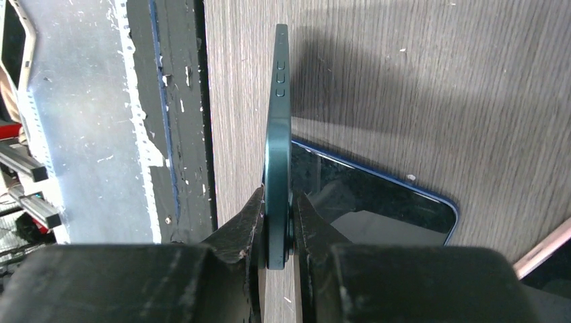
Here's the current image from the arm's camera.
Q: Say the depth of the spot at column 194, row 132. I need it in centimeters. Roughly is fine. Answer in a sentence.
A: Measured from the camera, the spot at column 194, row 132 is 31 centimeters away.
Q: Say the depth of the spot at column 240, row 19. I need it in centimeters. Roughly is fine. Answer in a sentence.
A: Measured from the camera, the spot at column 240, row 19 is 23 centimeters away.
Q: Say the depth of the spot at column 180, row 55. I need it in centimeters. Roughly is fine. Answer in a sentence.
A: Measured from the camera, the spot at column 180, row 55 is 29 centimeters away.
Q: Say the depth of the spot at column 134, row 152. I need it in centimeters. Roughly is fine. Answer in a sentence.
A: Measured from the camera, the spot at column 134, row 152 is 38 centimeters away.
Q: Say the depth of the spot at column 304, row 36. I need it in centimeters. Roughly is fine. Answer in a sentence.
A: Measured from the camera, the spot at column 304, row 36 is 21 centimeters away.
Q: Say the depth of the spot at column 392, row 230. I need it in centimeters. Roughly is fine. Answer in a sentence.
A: Measured from the camera, the spot at column 392, row 230 is 20 centimeters away.
